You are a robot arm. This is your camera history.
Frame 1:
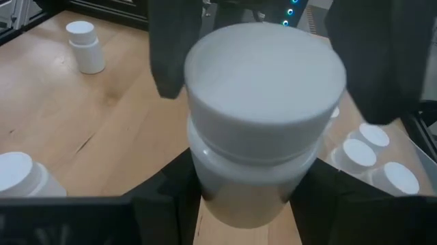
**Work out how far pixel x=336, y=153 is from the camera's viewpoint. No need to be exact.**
From the viewpoint of this photo, pixel x=336, y=153 is 10 inches away.

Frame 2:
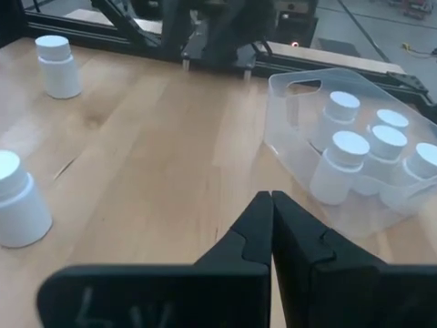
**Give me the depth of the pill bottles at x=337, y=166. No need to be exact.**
The range from the camera to the pill bottles at x=337, y=166 is 11 inches.

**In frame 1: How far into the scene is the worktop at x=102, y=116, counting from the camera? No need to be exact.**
Seen from the camera, the worktop at x=102, y=116 lies at a depth of 12 inches.

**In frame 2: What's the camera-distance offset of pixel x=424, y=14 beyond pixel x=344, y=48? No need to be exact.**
The depth of pixel x=424, y=14 exceeds that of pixel x=344, y=48 by 55 inches.

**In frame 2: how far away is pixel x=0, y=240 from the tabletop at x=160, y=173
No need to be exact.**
Straight-line distance, the tabletop at x=160, y=173 to pixel x=0, y=240: 6 inches.

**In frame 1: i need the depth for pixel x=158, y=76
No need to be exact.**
The z-distance from the camera to pixel x=158, y=76 is 2 inches.

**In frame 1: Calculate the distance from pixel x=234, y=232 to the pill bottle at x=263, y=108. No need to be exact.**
Going straight from pixel x=234, y=232 to the pill bottle at x=263, y=108 covers 9 inches.

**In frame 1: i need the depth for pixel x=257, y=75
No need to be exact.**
Looking through the camera, pixel x=257, y=75 is about 2 inches away.

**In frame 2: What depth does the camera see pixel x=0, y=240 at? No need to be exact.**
The camera sees pixel x=0, y=240 at a depth of 9 inches.

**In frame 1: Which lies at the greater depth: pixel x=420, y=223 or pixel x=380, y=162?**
Between pixel x=420, y=223 and pixel x=380, y=162, the more distant from the lens is pixel x=380, y=162.

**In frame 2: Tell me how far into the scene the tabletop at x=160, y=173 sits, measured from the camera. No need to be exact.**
The depth of the tabletop at x=160, y=173 is 13 inches.

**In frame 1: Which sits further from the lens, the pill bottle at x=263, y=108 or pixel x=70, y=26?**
Measured from the camera, the farther of pixel x=70, y=26 and the pill bottle at x=263, y=108 is pixel x=70, y=26.

